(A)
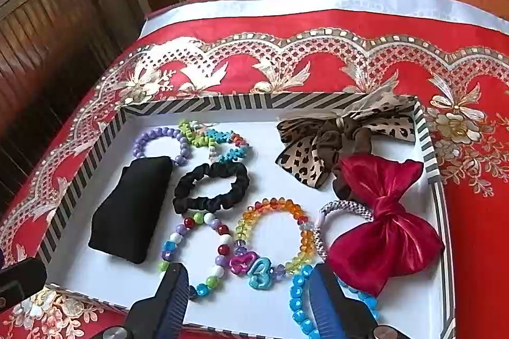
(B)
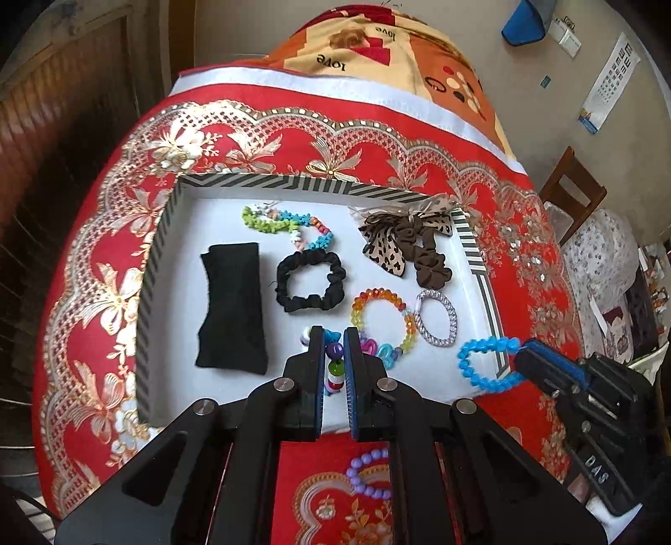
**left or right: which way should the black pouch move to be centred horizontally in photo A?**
Right

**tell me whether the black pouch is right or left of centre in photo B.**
Left

